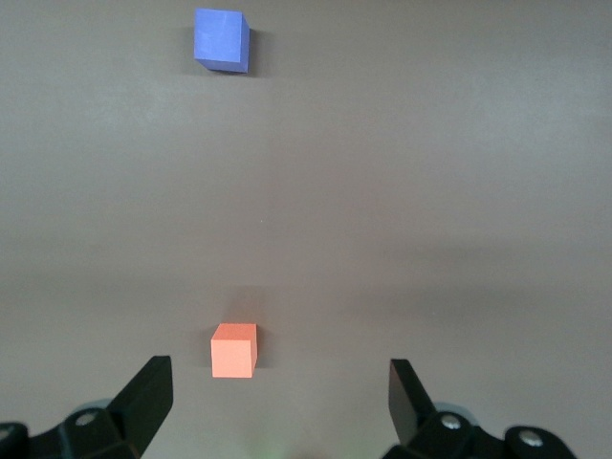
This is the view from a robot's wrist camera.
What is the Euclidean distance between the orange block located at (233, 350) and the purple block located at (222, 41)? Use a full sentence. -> distance from the orange block located at (233, 350) to the purple block located at (222, 41) is roughly 430 mm
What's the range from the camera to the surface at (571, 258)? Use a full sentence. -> From where the picture was taken, the surface at (571, 258) is about 587 mm away.
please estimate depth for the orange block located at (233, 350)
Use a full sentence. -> The camera is separated from the orange block located at (233, 350) by 556 mm.
